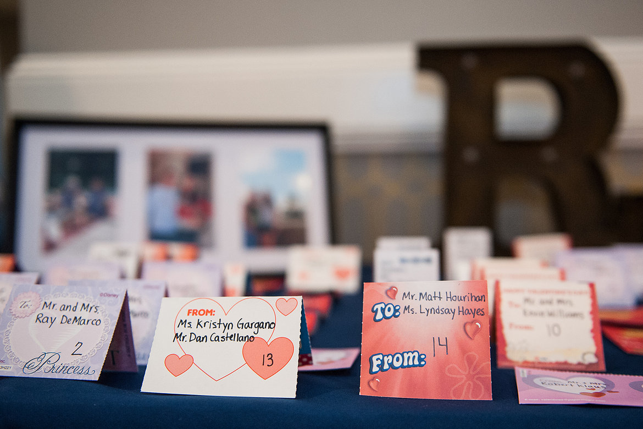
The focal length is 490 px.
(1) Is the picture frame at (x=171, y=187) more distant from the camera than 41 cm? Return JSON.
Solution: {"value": true}
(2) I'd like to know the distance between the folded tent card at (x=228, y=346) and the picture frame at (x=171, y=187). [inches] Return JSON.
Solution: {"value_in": 16.8}
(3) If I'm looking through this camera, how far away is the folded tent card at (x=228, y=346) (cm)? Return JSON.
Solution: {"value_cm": 28.9}
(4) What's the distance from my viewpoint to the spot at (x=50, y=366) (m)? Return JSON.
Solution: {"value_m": 0.299}
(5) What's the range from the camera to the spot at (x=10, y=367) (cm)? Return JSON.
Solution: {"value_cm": 30.0}
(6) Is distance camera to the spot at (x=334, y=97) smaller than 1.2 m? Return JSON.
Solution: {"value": true}
